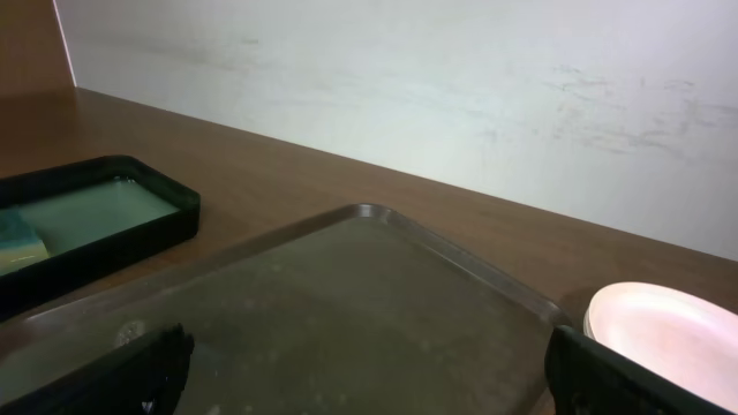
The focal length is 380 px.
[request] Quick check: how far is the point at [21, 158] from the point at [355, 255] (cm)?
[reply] 52.3 cm.
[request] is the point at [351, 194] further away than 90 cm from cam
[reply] No.
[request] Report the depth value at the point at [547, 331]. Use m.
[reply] 0.351 m.
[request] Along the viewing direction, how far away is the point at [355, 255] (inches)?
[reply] 16.8 in.
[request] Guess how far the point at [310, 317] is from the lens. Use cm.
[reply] 33.4 cm.
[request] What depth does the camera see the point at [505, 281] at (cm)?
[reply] 40.6 cm.
